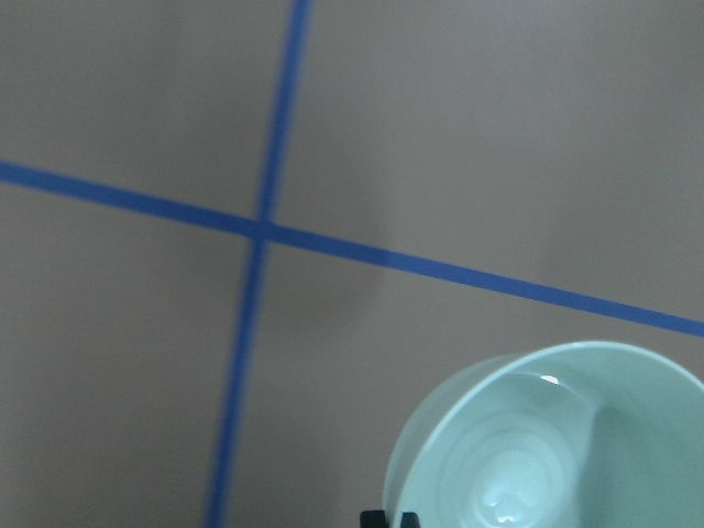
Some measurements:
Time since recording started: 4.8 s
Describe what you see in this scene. A pale, greenish-white rounded container, open at the top, is in the lower right. Behind it is a plain greyish-brown surface with two blue lines that cross each other. A small dark shape is just visible at the bottom edge.
Figure out whether the surface at (149, 205) or the bowl at (528, 450) is nearer the camera. Tell me briefly. The bowl at (528, 450), by the look of it.
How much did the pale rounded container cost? The photo can't show what it cost, so I can't tell.
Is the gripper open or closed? I can't tell, because the gripper's fingers aren't clearly visible in this view.
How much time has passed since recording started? 4.8 seconds have passed since recording started.
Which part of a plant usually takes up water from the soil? The roots
Along the viewing direction, how far away is the surface at (294, 189)? Tell me briefly. 10.6 inches, roughly.
